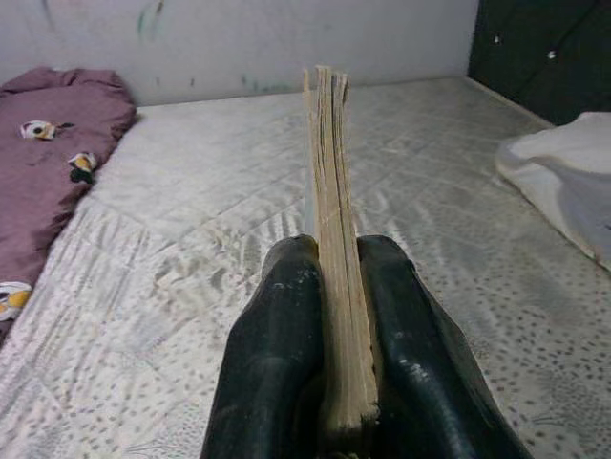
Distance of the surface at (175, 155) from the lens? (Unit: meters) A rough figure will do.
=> approx. 1.05 m
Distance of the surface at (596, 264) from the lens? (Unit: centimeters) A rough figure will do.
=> approx. 64 cm
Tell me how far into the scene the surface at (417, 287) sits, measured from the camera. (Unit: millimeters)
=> approx. 70 mm
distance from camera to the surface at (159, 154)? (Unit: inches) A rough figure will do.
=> approx. 42 in
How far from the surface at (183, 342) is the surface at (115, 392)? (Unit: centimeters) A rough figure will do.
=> approx. 10 cm
